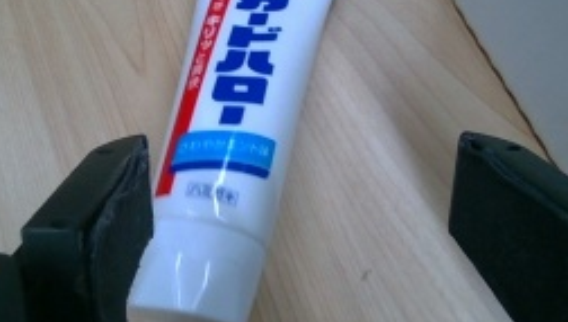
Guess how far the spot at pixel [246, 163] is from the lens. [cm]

around 15.7 cm

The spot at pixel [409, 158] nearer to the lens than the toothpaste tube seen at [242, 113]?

no

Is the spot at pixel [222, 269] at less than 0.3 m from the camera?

yes

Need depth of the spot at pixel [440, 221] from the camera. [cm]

around 18.5 cm

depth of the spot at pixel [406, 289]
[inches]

around 6.9 in

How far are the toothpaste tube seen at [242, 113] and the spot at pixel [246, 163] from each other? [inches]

around 0.7 in

